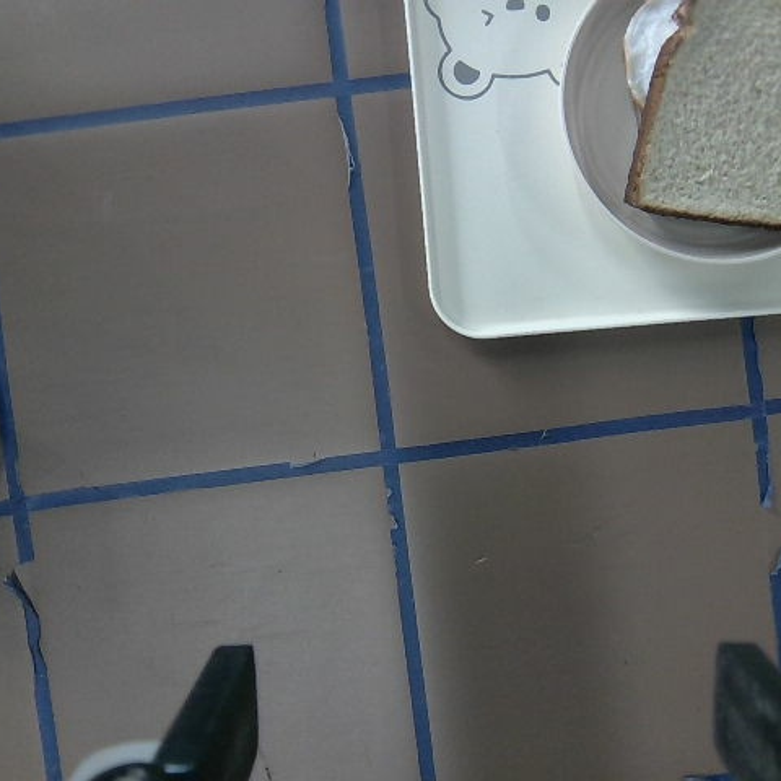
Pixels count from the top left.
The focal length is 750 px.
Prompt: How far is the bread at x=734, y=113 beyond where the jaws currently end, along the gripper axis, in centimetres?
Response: 30.2

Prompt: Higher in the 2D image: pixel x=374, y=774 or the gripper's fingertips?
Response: the gripper's fingertips

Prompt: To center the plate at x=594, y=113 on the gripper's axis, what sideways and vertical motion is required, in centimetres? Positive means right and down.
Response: 9.8, -20.1

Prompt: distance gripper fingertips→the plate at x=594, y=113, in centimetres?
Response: 40.8

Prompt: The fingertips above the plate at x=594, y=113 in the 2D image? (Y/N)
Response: N

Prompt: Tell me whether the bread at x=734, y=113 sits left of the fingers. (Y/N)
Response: N

